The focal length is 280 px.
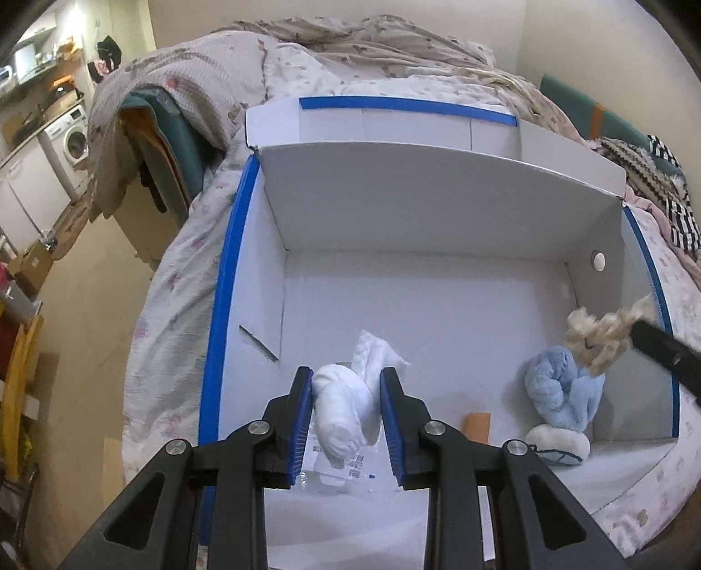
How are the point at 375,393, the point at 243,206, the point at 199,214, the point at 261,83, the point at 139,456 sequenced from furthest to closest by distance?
the point at 261,83, the point at 199,214, the point at 139,456, the point at 243,206, the point at 375,393

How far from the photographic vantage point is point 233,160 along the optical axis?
415 millimetres

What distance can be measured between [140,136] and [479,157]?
18.08 inches

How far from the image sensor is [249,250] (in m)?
0.156

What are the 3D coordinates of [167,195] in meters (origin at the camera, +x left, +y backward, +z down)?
(0.330, -0.411, -0.168)

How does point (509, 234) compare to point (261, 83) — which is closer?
point (509, 234)

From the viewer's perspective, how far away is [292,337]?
0.762 feet

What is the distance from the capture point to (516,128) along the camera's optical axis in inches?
13.29

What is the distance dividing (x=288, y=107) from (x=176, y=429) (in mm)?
371

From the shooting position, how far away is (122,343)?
2.437ft

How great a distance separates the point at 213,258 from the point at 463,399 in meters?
0.302

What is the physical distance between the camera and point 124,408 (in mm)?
206

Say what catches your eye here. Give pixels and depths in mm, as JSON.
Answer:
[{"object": "light-blue plush toy", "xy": [562, 392], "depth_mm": 177}]

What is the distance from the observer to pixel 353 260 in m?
0.264

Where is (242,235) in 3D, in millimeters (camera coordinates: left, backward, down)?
(58, -143, -28)

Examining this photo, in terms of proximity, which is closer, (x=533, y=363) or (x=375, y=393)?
(x=375, y=393)

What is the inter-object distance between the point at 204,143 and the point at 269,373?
1.483 ft

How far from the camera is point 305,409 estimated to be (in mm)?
89
